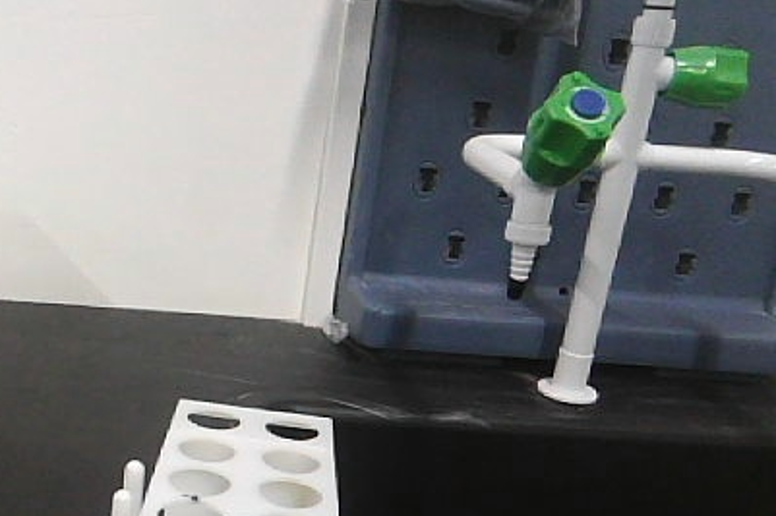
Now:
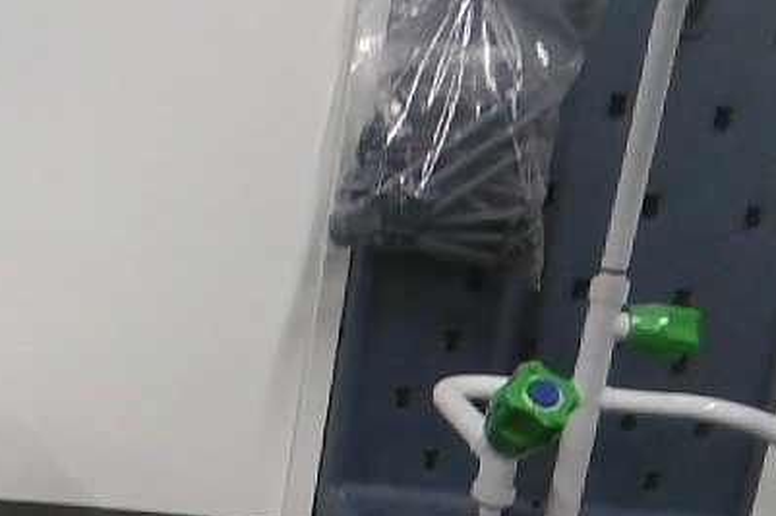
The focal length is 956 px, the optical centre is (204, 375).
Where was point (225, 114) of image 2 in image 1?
out of view
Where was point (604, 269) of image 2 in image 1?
[649, 7]
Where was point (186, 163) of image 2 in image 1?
out of view
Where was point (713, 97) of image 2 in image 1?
out of view
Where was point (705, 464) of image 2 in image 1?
[742, 243]
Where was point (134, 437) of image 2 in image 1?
[148, 232]
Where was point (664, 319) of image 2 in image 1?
[711, 63]
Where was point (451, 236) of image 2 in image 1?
out of view
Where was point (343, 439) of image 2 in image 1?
[365, 226]
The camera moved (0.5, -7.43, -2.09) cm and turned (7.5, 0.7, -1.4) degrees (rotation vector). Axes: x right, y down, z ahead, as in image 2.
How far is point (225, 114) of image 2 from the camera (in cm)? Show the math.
Match in image 1: out of view, so can't triangulate
Depth ~ 80.8 cm
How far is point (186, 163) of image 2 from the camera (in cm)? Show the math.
Match in image 1: out of view, so can't triangulate
Depth ~ 81.5 cm
